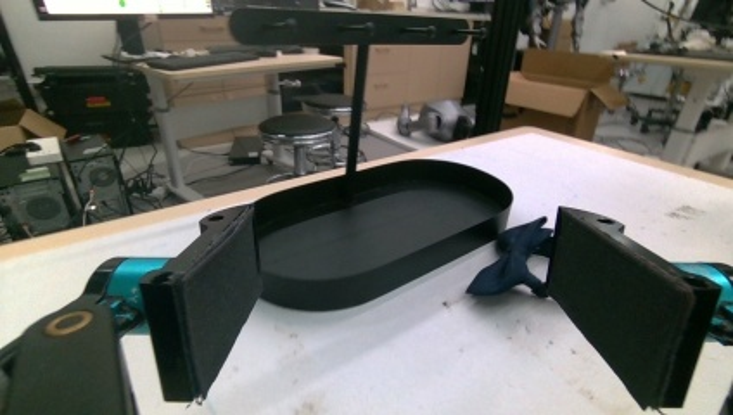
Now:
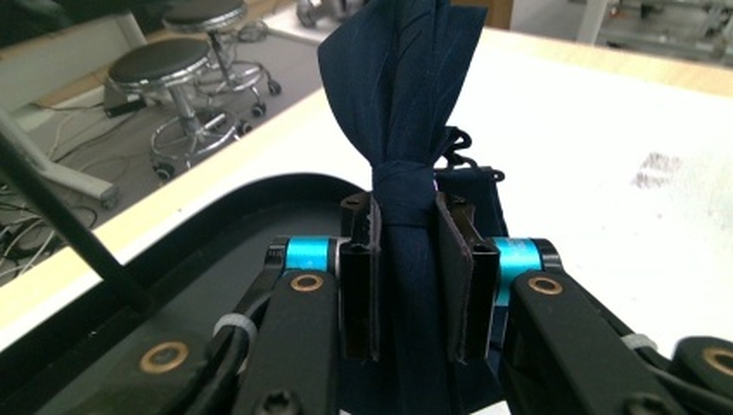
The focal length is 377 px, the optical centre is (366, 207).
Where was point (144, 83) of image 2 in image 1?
[281, 137]
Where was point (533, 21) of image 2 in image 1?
hidden
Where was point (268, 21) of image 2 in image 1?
[371, 125]
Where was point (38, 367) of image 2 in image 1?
[297, 207]
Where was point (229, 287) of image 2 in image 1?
[397, 205]
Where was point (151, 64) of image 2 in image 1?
[291, 125]
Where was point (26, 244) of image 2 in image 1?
hidden
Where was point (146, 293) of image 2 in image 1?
[350, 195]
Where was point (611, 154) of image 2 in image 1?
[651, 199]
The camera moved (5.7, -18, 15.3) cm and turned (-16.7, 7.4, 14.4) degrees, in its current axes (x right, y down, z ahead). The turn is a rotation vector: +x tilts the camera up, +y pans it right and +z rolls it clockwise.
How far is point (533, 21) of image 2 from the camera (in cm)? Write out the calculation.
Match in image 1: hidden, so can't triangulate
Depth by eye ≈ 217.4 cm
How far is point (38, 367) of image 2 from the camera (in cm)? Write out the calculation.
Match in image 1: (297, 207)
Lens distortion: small
Without the rotation = (297, 207) rotated by (16.7, -7.4, -14.4) degrees = (230, 118)
Disparity in y = 118 − 367 = -249 px
Pixels from centre = 118 − 207 = -89 px
Depth = (focal length × move down − pixels from centre × move ahead) / disparity = (377 × (-18) − (-89) × 15.3) / (-249) = (-6786 − (-1361.7)) / (-249) = -5424.3 / (-249) = 21.8 cm
